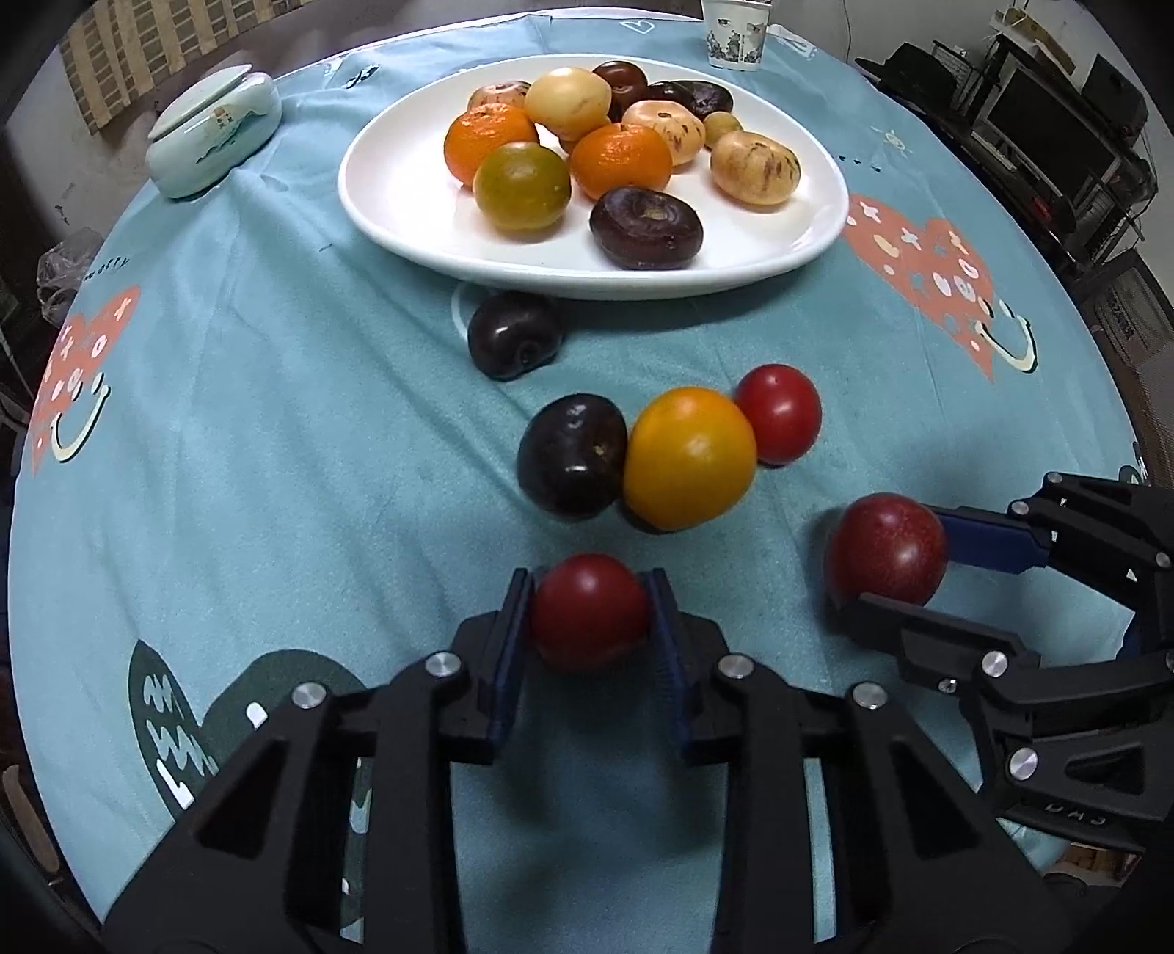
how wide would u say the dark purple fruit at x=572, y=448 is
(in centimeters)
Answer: Around 3.0 cm across.
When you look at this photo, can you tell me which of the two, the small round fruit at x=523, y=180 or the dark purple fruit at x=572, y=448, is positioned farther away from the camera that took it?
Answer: The small round fruit is the farther one.
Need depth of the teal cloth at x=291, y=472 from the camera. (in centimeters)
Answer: Approximately 13.7 cm.
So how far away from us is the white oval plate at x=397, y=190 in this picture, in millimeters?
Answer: Maybe 175 mm.
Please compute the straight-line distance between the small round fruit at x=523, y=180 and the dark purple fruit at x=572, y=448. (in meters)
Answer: Estimated: 0.108 m.
